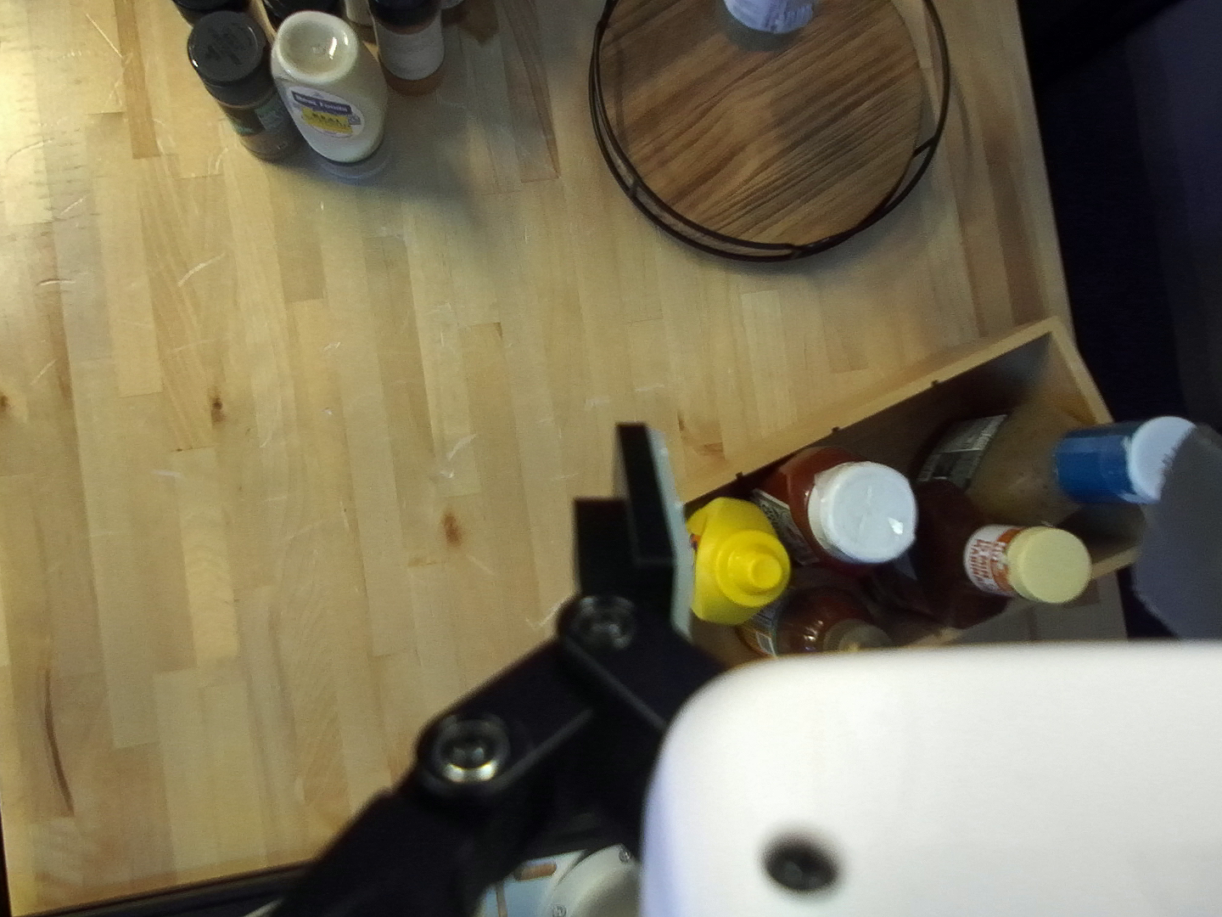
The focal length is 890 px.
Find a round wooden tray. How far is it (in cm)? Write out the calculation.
Location: (768, 132)
Edge pixels: (595, 129), (941, 129)
Apparent span = 941 − 595 = 346 px
Actual span ≈ 24.4 cm
Depth = focal length × actual span / apparent span = 890 × 24.4 / 346 = 62.8 cm
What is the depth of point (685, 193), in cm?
59.6
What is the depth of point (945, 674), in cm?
9.0
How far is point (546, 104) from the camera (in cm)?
61.8
